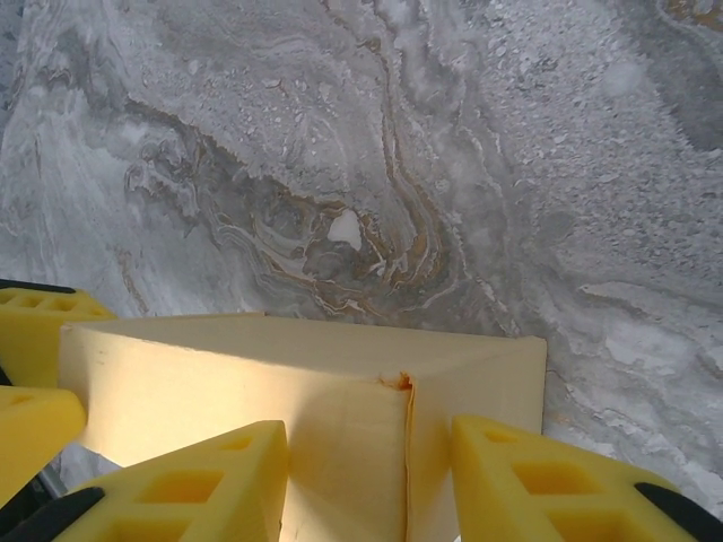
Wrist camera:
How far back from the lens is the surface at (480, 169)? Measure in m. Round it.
roughly 0.18 metres
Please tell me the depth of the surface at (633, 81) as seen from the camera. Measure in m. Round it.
roughly 0.15 metres
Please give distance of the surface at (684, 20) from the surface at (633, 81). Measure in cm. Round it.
roughly 2 centimetres
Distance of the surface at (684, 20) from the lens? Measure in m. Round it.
roughly 0.14 metres
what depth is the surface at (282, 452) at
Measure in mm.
roughly 90 millimetres
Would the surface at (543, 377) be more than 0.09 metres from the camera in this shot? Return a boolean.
true
